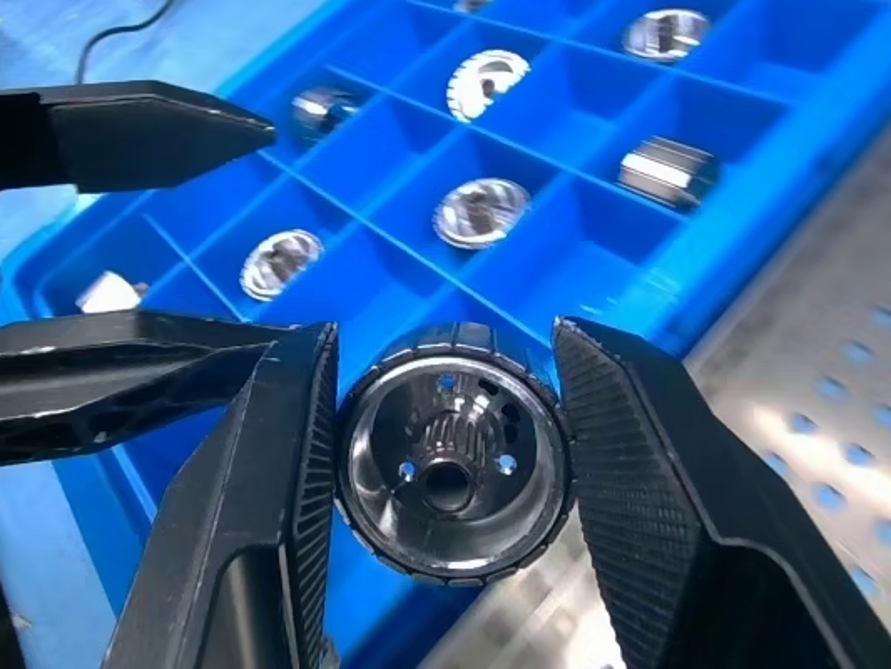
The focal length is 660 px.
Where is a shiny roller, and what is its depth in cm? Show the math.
Location: (450, 452)
Edges: (364, 374), (542, 551)
Apparent size = √((542 − 364)² + (551 − 374)²) = 251 px
Actual size ≈ 3.5 cm
Depth = focal length × actual size / apparent size = 660 × 3.5 / 251 = 9.2 cm
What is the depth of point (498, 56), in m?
0.274
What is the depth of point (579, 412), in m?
0.089
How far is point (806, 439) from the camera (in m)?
0.176
